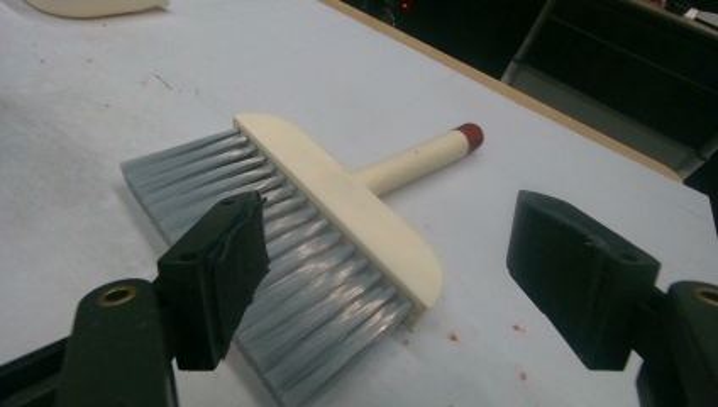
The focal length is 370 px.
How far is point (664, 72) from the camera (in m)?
1.274
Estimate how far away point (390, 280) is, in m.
0.171
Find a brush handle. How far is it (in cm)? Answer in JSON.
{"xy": [417, 161], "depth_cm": 24.4}
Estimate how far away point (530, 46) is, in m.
1.466
